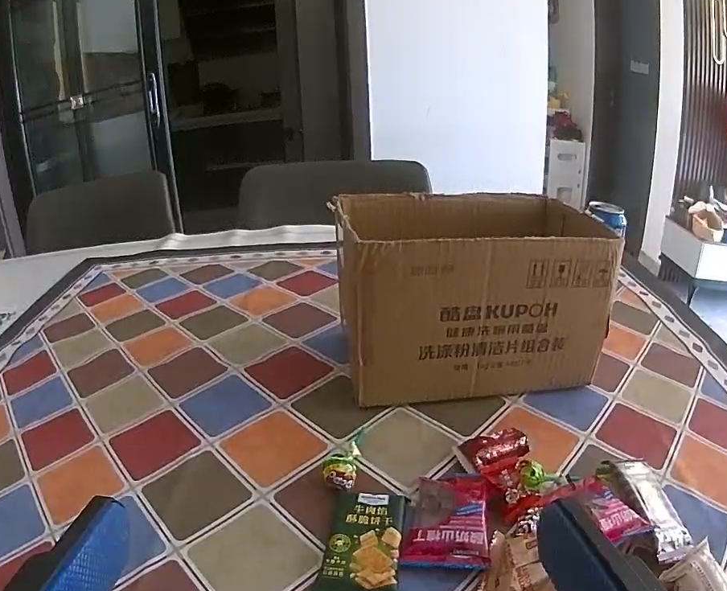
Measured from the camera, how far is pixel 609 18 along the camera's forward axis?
295.2 centimetres

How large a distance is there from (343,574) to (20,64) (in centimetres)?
215.1

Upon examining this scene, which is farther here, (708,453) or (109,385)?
(109,385)

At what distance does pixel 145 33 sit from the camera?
1.468 metres

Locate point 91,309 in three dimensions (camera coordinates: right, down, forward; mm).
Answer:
(-383, 10, 625)

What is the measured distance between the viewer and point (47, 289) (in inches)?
27.89

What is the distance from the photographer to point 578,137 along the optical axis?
3.484 meters

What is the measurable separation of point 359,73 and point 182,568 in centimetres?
149.9

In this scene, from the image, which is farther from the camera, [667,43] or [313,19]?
[667,43]

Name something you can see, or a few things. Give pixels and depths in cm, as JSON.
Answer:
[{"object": "green biscuit packet", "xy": [362, 550], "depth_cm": 27.3}, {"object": "lollipop", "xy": [342, 471], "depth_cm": 32.3}, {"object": "pink packet", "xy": [450, 523], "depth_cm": 28.5}, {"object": "open cardboard box", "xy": [481, 305], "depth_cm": 38.0}]

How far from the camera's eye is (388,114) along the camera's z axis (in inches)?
60.31

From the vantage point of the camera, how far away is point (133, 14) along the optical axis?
146.1cm

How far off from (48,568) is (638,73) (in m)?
3.860

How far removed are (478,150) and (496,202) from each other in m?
1.192

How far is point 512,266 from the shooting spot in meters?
0.368

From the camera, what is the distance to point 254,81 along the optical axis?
11.155ft

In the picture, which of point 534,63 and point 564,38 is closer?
point 534,63

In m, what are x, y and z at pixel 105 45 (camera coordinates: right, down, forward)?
(-0.932, -0.976, 1.505)
